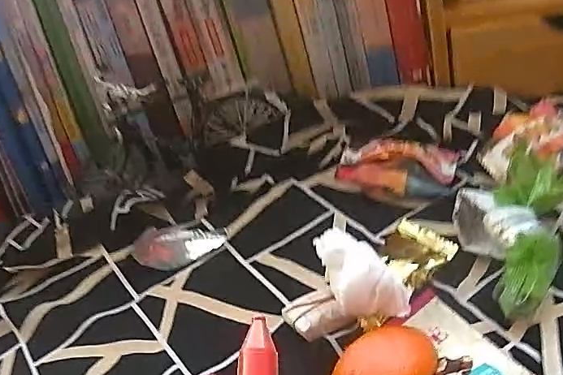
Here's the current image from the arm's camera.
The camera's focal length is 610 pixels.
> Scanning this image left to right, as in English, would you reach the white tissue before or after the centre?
After.
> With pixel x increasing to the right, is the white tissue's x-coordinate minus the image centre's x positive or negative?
Positive.
